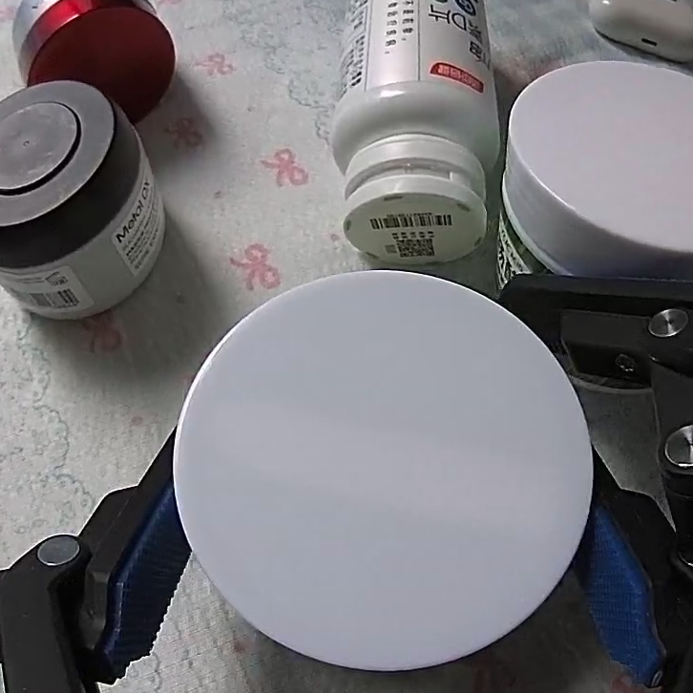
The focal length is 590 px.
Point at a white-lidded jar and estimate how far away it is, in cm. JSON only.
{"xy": [415, 138], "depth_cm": 14.7}
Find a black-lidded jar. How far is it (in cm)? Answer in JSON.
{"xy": [54, 194], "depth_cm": 11.7}
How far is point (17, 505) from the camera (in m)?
0.121
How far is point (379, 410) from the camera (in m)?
0.092
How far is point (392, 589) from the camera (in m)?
0.078
